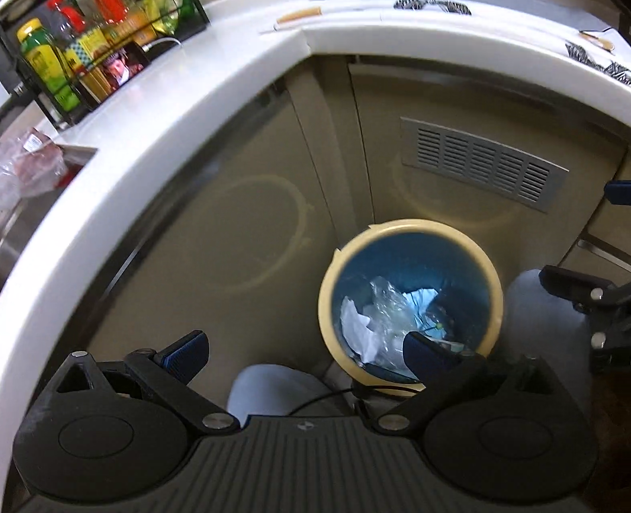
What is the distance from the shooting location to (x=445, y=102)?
0.29 meters

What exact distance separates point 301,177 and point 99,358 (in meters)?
0.33

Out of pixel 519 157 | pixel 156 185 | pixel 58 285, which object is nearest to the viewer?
pixel 58 285

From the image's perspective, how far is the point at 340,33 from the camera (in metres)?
0.26

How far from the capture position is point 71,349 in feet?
0.61

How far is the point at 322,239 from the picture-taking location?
20.19 inches

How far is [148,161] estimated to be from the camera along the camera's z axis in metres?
0.20

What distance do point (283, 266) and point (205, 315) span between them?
147 millimetres

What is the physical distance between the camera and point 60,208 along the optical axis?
0.20 meters

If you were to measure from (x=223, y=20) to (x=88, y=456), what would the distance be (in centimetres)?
77.0

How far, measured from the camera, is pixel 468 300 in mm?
502

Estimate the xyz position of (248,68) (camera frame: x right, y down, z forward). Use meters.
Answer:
(-0.065, -0.184, 0.245)

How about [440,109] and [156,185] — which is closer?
[156,185]

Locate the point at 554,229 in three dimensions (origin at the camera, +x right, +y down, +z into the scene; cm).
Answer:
(34.1, -4.0, 32.3)

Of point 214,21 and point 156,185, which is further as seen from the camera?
point 214,21

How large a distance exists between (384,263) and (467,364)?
479 mm

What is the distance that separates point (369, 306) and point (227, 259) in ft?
1.15

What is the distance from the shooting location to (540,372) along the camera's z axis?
0.07m

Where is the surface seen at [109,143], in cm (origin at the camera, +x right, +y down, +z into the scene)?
(-21.4, -11.9, 24.1)

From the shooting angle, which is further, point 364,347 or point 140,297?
point 364,347

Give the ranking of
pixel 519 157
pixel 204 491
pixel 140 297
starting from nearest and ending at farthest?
pixel 204 491
pixel 140 297
pixel 519 157

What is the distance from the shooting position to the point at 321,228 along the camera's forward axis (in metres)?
0.50

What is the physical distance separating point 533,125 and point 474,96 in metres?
0.07
